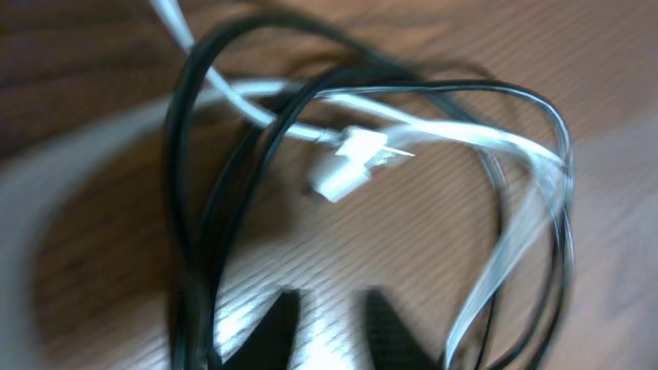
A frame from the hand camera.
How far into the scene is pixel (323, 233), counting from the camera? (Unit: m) 0.128 meters
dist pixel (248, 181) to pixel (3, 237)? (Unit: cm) 6.5 centimeters
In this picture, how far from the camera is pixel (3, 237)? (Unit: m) 0.087 meters
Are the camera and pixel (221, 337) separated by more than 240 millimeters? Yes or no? No
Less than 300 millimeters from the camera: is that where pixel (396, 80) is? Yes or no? Yes
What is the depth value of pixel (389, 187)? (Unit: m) 0.141 meters
